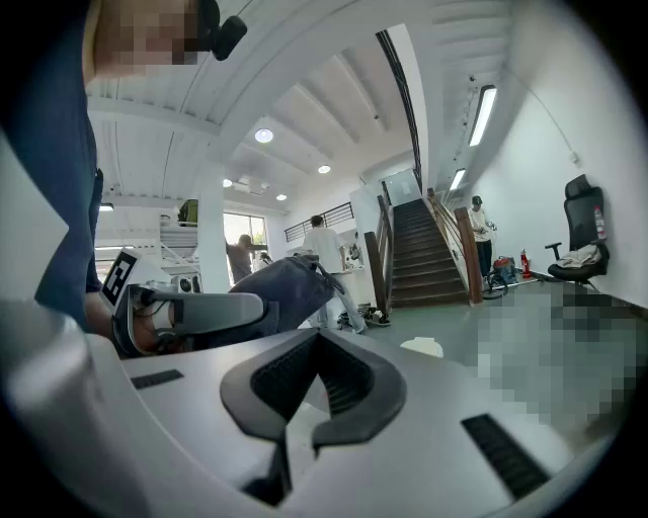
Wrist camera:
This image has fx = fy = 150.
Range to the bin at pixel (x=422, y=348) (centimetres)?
Looks like 60.3 centimetres.
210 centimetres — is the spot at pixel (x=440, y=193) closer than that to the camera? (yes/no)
no
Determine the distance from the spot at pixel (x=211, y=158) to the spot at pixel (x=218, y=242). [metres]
Roughly 1.075 metres.
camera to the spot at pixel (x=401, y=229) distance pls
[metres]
It's roughly 4.053 metres from the lens.
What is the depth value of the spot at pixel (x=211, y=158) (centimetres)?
Roughly 145.3 centimetres from the viewpoint.
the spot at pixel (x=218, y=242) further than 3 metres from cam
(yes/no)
no
